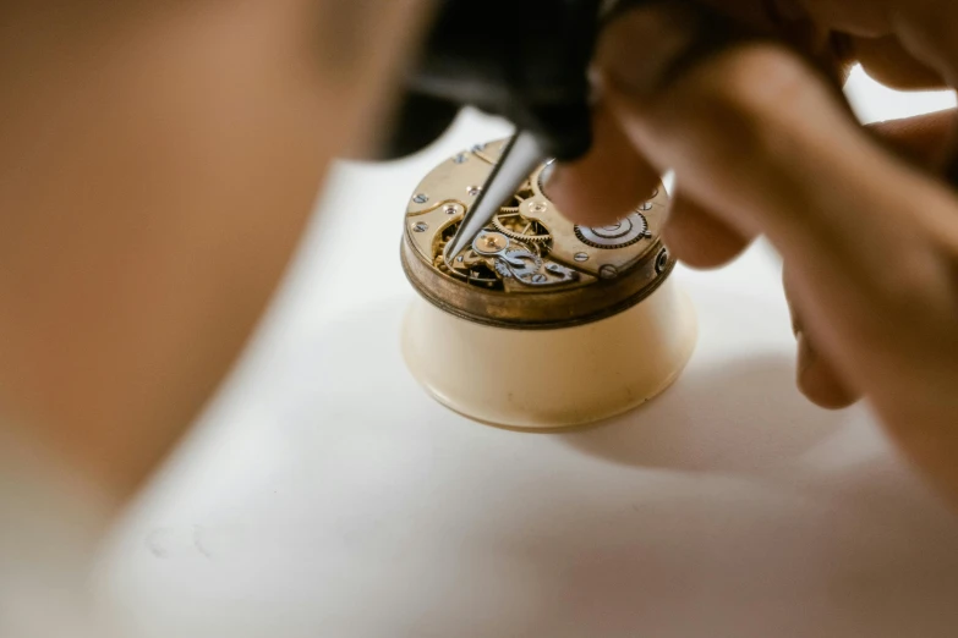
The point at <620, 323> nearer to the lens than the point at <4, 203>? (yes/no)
No.
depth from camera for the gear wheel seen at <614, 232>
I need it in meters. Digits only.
0.210
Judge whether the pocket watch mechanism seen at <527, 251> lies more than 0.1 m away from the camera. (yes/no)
Yes.
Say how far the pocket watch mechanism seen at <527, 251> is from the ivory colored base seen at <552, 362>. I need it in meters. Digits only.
0.018
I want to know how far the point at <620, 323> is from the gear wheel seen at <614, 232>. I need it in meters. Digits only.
0.015
